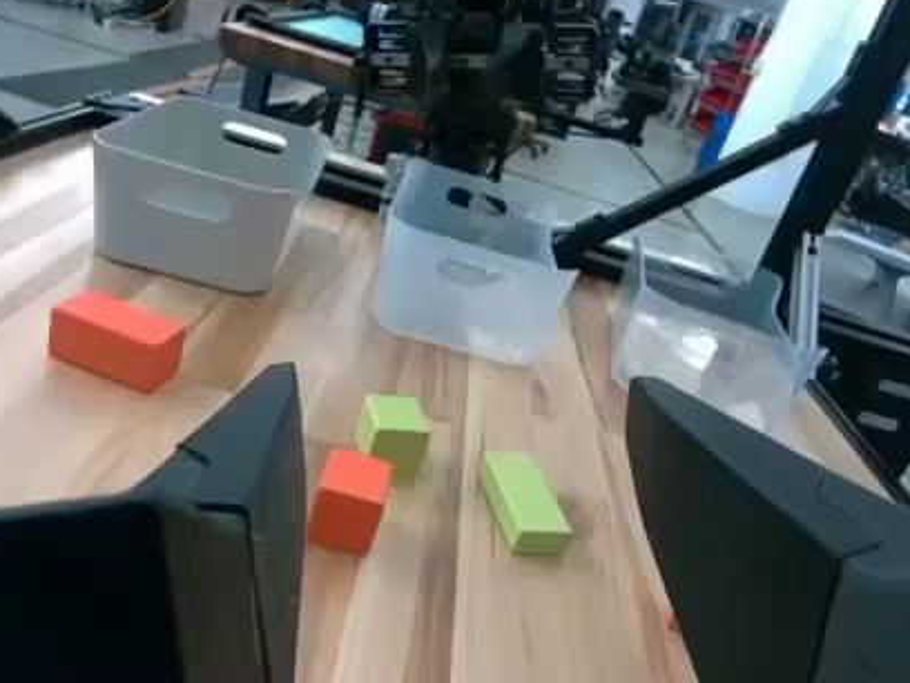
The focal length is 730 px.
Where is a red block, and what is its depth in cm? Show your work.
Pixel: (110, 338)
Endpoints: (51, 314), (178, 363)
Span in pixels = √((178 - 51)² + (363 - 314)²) = 136 px
True span ≈ 6.8 cm
Distance from the camera = focal length · true span / span in pixels = 730 · 6.8 / 136 = 36.5 cm
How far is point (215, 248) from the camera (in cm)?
48.7
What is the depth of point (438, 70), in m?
0.582
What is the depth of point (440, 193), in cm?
67.5
